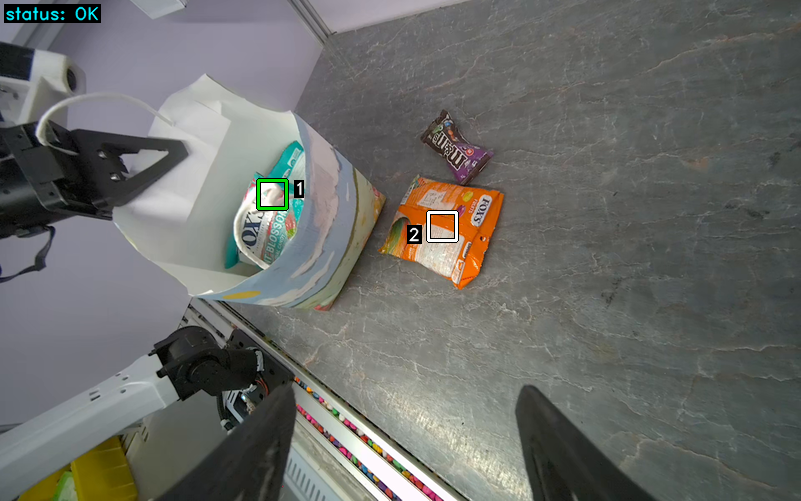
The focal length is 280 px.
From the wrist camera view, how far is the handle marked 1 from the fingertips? It measures 31.5 cm.
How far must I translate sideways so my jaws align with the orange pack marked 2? Maybe 5.1 cm right.
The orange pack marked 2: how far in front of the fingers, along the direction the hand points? 29.1 cm along the approach axis.
